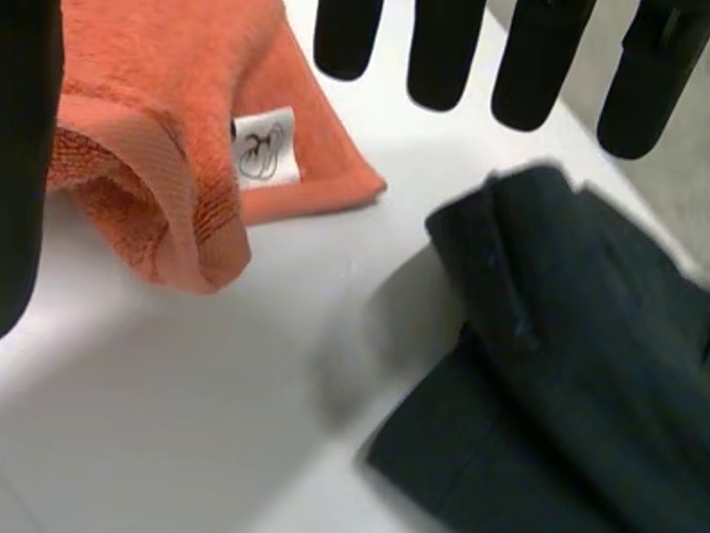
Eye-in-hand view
Which is farther out, pixel (414, 517) or pixel (417, 249)? Tell me briefly. Answer: Pixel (417, 249), it's more distant.
Point to a dark folded garment, then give the depth in millimetres. Answer: (626, 412), 230 mm
